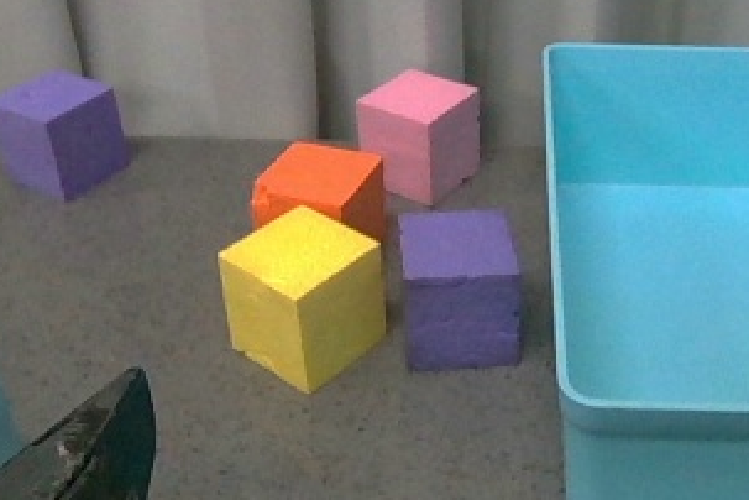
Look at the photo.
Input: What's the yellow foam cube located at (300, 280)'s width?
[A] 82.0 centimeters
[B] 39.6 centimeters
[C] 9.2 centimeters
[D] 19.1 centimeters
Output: C
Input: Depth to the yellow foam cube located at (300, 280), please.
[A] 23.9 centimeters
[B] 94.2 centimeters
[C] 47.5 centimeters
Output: C
